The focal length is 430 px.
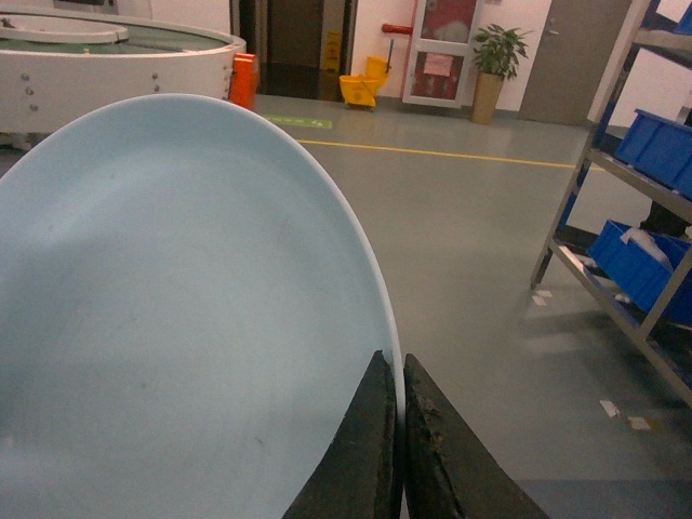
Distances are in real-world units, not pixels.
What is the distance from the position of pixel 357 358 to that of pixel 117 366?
3.18 inches

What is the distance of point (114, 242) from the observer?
0.144 meters

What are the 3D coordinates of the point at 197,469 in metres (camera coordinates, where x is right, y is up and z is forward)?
(-0.042, -0.054, 0.116)

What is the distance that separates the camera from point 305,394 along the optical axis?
11.3 cm

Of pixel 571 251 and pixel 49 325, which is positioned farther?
pixel 571 251

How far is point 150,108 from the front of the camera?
0.424 feet

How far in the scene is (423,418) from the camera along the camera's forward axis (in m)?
0.076

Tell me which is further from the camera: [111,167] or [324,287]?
[111,167]

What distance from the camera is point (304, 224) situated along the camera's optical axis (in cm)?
12.0

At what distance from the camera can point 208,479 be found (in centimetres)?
11.5

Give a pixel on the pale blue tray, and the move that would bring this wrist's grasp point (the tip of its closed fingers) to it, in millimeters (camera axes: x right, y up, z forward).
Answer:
[185,325], offset (-59, 6, 28)

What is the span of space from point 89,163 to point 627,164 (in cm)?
186.0

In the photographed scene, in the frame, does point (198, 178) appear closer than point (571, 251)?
Yes

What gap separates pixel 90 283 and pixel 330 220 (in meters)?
0.089

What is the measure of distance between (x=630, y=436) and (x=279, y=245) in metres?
1.656

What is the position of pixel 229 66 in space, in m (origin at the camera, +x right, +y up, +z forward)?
(-0.538, 0.890, 1.892)

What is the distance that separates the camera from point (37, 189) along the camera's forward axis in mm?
143

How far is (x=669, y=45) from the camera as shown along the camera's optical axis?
1.351 meters
